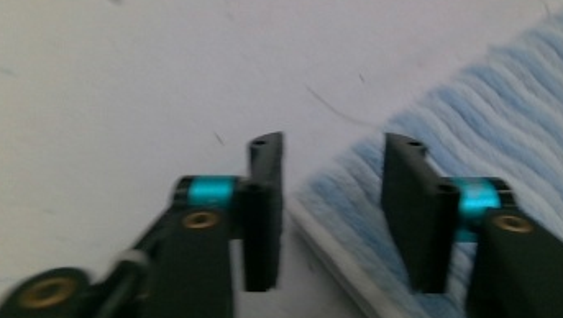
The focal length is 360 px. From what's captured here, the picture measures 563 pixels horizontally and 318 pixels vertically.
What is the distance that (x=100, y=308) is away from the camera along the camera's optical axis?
5.8 centimetres

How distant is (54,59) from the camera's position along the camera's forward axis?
6.18 inches

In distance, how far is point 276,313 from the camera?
0.104m

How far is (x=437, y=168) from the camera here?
0.118 m

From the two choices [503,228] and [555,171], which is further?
[555,171]

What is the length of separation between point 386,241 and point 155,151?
0.284ft

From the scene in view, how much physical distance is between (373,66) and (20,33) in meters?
0.161

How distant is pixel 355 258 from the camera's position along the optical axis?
0.366ft

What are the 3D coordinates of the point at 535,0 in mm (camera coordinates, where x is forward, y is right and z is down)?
(180, 137, -85)

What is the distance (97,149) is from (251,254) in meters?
0.085

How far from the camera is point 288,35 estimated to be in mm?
165

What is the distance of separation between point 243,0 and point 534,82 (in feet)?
0.465

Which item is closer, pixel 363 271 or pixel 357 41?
pixel 363 271

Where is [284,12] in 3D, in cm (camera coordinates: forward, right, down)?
(17.4, 0.2, -7.3)

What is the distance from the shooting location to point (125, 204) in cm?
12.2

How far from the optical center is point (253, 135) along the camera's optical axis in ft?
0.447

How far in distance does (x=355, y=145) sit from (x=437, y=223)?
6.4 centimetres

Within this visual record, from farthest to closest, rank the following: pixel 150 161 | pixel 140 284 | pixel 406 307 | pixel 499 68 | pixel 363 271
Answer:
pixel 499 68, pixel 150 161, pixel 363 271, pixel 406 307, pixel 140 284

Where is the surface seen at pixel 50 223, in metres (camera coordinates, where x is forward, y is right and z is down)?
(0.119, -0.075, 0.021)

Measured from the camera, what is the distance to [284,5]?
0.176 meters

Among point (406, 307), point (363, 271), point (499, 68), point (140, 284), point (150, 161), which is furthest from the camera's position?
point (499, 68)

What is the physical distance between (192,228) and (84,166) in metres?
0.083

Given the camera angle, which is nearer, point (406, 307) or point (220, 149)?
point (406, 307)
